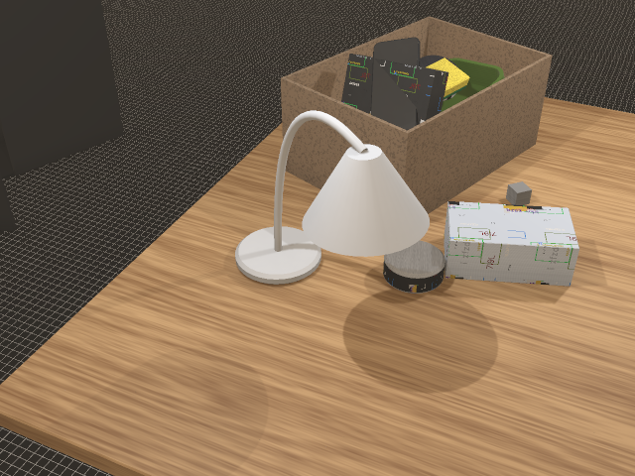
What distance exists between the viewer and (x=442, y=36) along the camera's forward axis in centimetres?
143.2

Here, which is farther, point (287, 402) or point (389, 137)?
point (389, 137)

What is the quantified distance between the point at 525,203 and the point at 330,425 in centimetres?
54.9

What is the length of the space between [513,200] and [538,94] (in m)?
0.21

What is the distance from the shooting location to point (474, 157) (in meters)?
1.25

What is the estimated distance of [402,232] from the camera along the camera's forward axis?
0.85m

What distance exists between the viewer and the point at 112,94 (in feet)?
9.26

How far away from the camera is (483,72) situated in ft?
4.42

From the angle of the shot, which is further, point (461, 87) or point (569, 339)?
point (461, 87)

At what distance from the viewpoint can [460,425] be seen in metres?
0.88

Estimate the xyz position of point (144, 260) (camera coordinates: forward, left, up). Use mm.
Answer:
(1123, 252, -32)

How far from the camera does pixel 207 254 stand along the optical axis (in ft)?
3.72

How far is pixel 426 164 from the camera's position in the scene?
1.15 m

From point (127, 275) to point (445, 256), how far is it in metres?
0.45

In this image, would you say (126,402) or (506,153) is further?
(506,153)

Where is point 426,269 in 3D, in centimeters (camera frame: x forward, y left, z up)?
(104.8, -14.8, -4.2)

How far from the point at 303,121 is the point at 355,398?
33.5 cm
